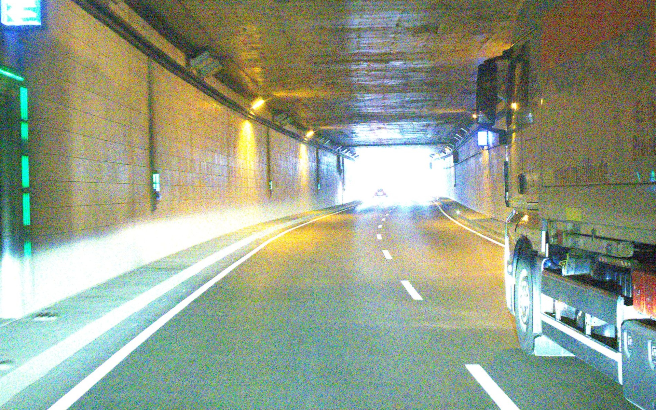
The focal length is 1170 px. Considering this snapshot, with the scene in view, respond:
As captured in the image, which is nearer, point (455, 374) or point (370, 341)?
point (455, 374)

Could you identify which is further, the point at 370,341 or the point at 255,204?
the point at 255,204

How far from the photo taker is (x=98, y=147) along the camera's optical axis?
15.3 meters

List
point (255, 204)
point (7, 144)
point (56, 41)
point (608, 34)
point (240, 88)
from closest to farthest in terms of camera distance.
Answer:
1. point (608, 34)
2. point (7, 144)
3. point (56, 41)
4. point (240, 88)
5. point (255, 204)

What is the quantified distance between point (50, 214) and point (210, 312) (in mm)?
2384

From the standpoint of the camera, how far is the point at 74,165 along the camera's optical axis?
13.9m

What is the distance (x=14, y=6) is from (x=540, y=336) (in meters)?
5.90

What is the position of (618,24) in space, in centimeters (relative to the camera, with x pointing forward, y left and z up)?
(741, -185, 111)

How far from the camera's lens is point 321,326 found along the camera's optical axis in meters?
12.6

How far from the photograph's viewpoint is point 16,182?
38.0 ft

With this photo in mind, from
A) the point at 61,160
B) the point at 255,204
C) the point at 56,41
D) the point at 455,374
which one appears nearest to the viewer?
the point at 455,374

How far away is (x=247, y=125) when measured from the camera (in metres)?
36.2

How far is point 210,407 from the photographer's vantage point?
26.4 feet

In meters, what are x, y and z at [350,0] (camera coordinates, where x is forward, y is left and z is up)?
(19.59, -0.41, 3.33)

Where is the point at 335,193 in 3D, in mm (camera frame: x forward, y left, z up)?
(76063, -623, 459)

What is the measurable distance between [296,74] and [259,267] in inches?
495

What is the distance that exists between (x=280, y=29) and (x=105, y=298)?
33.6 ft

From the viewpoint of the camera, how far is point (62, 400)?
8.16 m

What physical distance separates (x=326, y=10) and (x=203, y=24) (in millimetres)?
2591

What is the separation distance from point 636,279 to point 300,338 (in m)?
4.42

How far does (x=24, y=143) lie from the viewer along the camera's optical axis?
1213 centimetres

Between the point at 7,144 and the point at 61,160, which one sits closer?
the point at 7,144

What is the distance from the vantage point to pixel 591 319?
8.79 m
